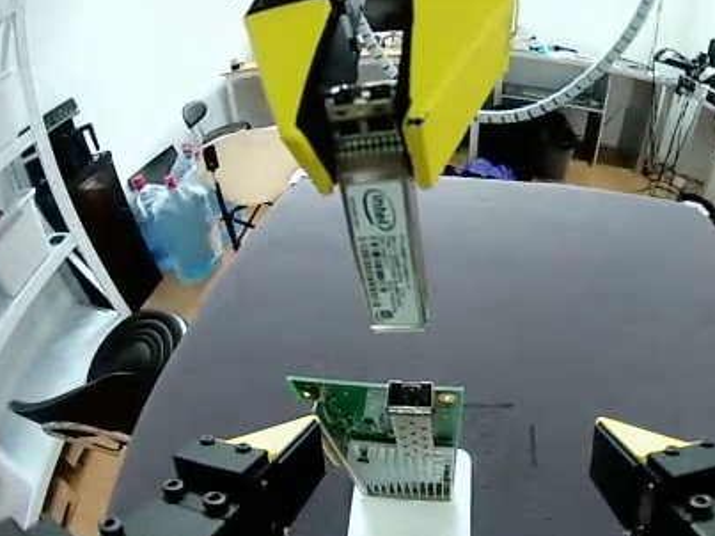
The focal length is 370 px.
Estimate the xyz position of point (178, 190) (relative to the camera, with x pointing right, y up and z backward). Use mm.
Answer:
(-827, 343, -1529)

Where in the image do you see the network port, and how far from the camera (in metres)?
[410, 403], 0.118 metres

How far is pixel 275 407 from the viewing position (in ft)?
0.962

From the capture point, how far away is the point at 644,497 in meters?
0.050

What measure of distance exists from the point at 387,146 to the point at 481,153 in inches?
94.11

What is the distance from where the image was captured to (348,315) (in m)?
0.361

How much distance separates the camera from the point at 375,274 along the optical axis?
0.267 feet

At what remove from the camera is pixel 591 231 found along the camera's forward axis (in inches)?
16.01

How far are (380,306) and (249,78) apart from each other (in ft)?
9.841

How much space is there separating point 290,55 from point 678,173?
8.427ft

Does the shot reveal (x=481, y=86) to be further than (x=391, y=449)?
No

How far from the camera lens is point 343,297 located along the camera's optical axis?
0.382 m

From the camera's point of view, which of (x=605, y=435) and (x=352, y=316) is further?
(x=352, y=316)

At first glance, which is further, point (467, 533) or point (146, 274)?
point (146, 274)

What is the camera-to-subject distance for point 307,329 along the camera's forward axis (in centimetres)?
35.5

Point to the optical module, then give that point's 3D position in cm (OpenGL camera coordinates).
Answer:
(387, 252), at (0.6, 0.3, -7.7)

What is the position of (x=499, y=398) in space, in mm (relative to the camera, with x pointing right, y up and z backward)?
(108, -104, -266)

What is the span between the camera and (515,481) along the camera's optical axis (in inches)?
8.31

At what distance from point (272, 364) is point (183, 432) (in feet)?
0.351
